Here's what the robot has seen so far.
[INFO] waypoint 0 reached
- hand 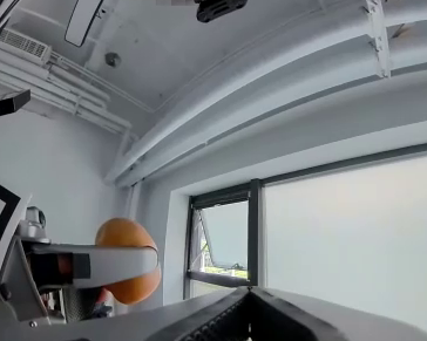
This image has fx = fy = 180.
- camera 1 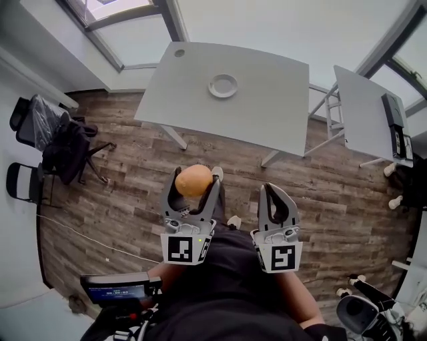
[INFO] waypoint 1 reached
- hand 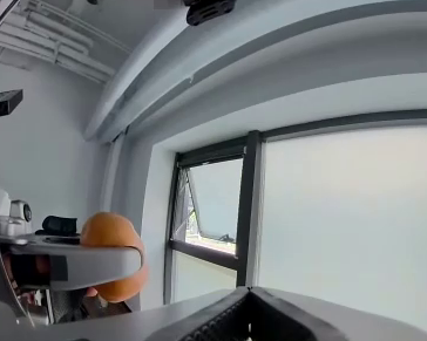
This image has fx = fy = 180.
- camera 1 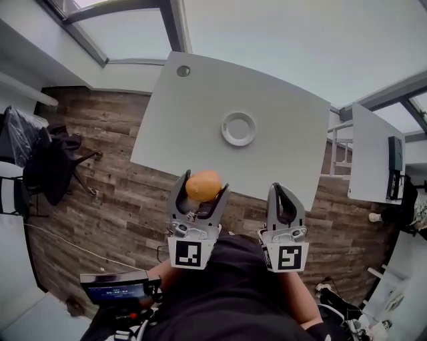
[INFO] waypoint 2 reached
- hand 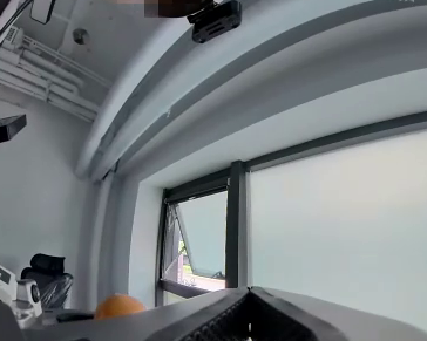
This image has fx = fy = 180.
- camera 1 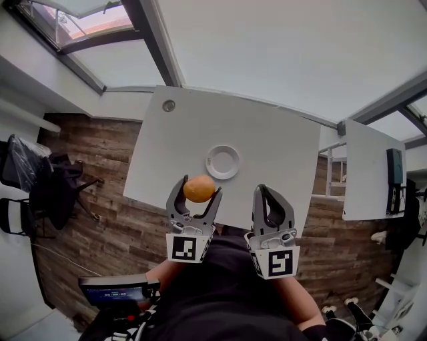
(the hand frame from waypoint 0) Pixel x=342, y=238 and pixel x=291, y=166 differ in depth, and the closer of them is pixel x=342, y=238.
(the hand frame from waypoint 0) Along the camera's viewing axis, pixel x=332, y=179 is 107.9 centimeters out.
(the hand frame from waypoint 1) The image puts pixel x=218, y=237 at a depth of 157.7 centimeters.
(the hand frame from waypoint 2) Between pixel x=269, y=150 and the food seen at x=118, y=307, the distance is 96.8 centimeters.
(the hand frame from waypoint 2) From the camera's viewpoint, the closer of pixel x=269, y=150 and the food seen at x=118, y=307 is the food seen at x=118, y=307.
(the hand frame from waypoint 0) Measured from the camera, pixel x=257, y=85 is 95.6 centimeters away.
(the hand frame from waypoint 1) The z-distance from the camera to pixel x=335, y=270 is 67.8 centimeters.
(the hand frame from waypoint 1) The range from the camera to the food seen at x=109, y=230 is 15.8 centimeters.
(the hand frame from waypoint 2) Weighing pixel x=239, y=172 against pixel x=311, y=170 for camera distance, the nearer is pixel x=311, y=170.
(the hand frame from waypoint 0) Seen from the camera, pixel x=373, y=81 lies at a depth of 67.0 centimeters.
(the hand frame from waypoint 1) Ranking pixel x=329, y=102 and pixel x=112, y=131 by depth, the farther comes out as pixel x=112, y=131.
